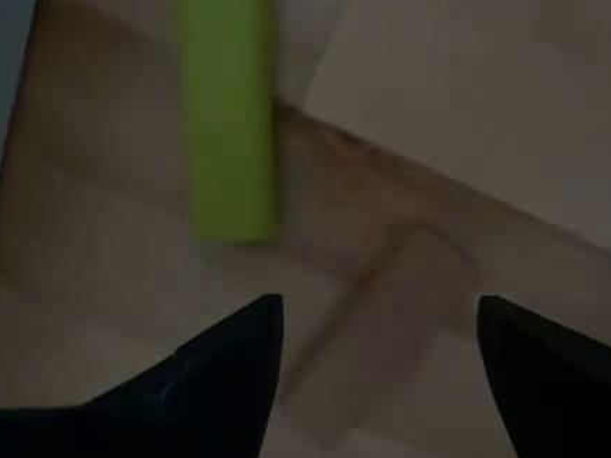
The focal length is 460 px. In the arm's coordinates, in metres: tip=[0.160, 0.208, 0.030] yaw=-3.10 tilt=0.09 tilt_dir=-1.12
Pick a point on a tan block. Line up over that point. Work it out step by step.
Tan block: pixel (389, 299)
Where the gripper would land: (377, 252)
Error right in the picture ≈ 0.004 m
Error up in the picture ≈ -0.016 m
Picture right, in the arm's axes = (cos(yaw), sin(yaw)) = (cos(-3.10), sin(-3.10)) = (-0.999, -0.042)
Picture up, in the arm's axes = (-sin(yaw), cos(yaw)) = (0.042, -0.999)
Move = error right · picture right + error up · picture up = 0.004 · (-0.999, -0.042) + (-0.016) · (0.042, -0.999) = (-0.005, 0.016) m
New position = tip + move = (0.160, 0.208) + (-0.005, 0.016) = (0.155, 0.224) m
Length of the move = √((-0.005)² + 0.016²) = 0.017 m
Already lined up (within 0.02 m)? 0.017 < 0.02, so yes
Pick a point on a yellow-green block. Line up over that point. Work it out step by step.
Yellow-green block: pixel (227, 109)
Where the gripper would land: (377, 252)
Error right in the picture ≈ -0.042 m
Error up in the picture ≈ 0.046 m
Picture right, in the arm's axes = (cos(yaw), sin(yaw)) = (cos(-3.10), sin(-3.10)) = (-0.999, -0.042)
Picture up, in the arm's axes = (-sin(yaw), cos(yaw)) = (0.042, -0.999)
Move = error right · picture right + error up · picture up = -0.042 · (-0.999, -0.042) + 0.046 · (0.042, -0.999) = (0.044, -0.044) m
New position = tip + move = (0.160, 0.208) + (0.044, -0.044) = (0.204, 0.164) m
Length of the move = √(0.044² + (-0.044)²) = 0.062 m
Already lined up (within 0.02 m)? 0.062 ≥ 0.02, so no
